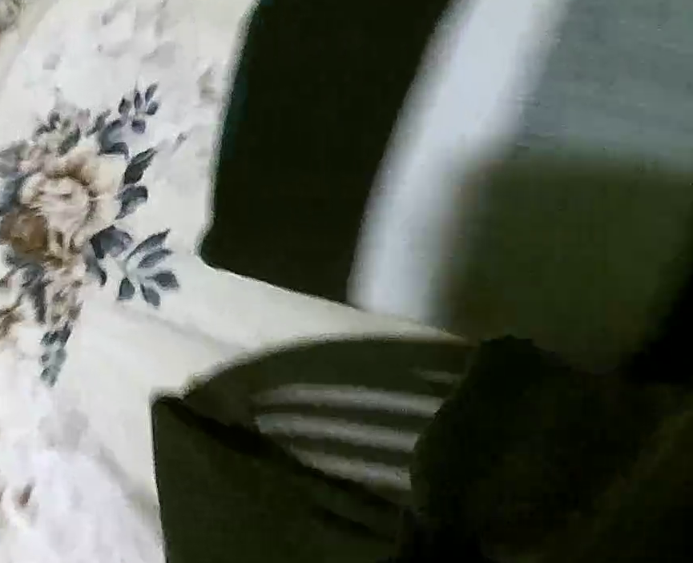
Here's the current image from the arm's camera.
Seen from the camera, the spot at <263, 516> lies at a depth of 15.7 centimeters.
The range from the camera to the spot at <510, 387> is 12.7 centimeters.
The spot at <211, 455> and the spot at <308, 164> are 10.8 centimeters apart.
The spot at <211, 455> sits 17.0 centimeters from the camera.
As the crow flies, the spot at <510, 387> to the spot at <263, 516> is 9.7 centimeters.
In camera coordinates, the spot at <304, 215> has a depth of 16.3 centimeters.
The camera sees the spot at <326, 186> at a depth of 15.9 centimeters.
